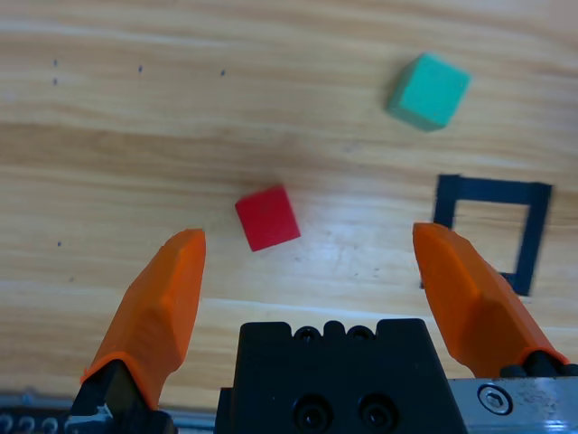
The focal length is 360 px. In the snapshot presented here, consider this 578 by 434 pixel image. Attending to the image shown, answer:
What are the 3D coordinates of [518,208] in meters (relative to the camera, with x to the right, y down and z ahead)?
(0.202, -0.010, 0.308)

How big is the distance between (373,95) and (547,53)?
14.5 cm

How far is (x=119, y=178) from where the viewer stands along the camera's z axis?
30.3 cm

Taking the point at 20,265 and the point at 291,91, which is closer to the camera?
the point at 291,91

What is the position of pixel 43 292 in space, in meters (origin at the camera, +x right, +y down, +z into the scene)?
(-0.222, 0.066, 0.320)

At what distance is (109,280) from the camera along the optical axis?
318mm

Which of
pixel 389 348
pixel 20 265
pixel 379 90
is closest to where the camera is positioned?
pixel 389 348

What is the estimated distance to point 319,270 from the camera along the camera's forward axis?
318mm

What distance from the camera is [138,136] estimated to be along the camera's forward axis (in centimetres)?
29.7

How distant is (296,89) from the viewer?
29.1 cm

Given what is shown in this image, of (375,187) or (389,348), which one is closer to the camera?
(389,348)

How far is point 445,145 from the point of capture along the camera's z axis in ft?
0.981

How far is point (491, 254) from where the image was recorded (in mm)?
315

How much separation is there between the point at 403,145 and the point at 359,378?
0.863 feet

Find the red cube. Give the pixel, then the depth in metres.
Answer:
(266, 219), 0.267 metres

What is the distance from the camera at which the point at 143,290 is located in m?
0.098

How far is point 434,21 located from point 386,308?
0.806 ft

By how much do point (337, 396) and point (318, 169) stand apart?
25.0cm
